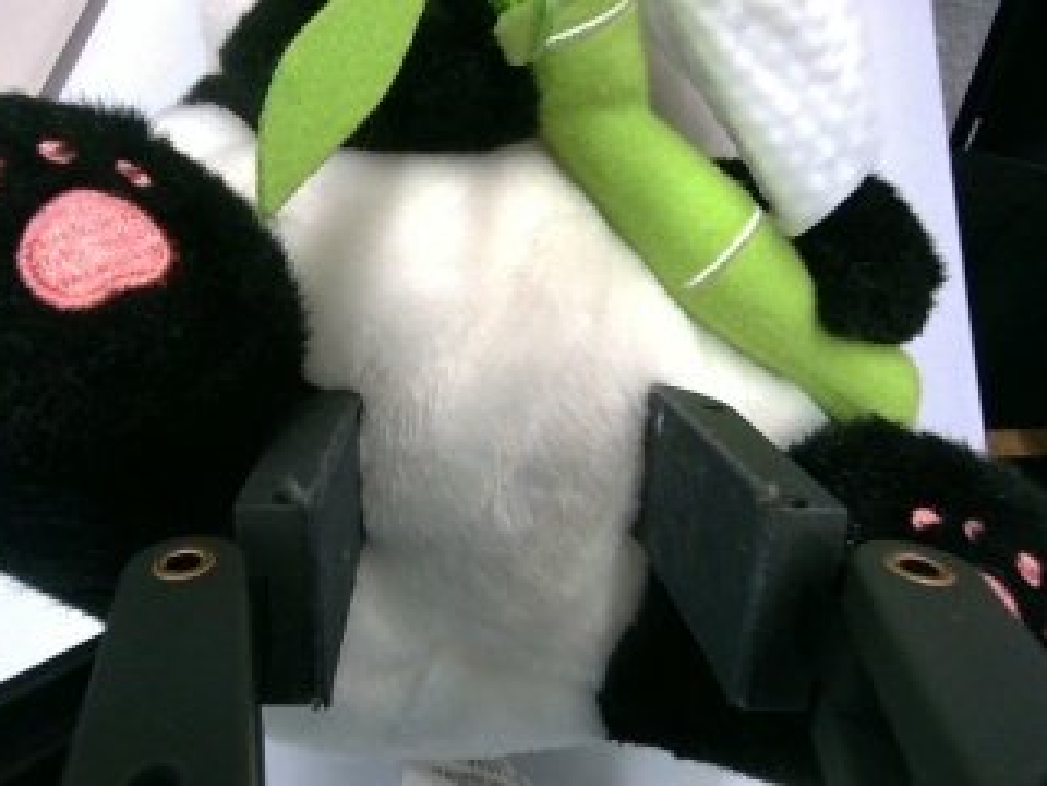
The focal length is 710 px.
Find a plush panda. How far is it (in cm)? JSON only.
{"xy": [57, 332], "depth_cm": 7.1}
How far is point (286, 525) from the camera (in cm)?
6.7
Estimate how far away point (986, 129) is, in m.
0.420
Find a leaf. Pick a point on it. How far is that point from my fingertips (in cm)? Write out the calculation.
Where the fingertips would meet: pixel (502, 440), depth: about 11.4 cm
Leaf: pixel (341, 57), depth: about 8.9 cm
Forward = object depth - fingertip depth = 8.9 - 11.4 = -2.5 cm
Right of the fingertips: about -2.2 cm
Down from the fingertips: about -4.9 cm
Total distance = sqrt(forward^2 + right^2 + down^2) = sqrt((-2.5)^2 + (-2.2)^2 + (-4.9)^2) = 5.9 cm
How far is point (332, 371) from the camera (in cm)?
9.5
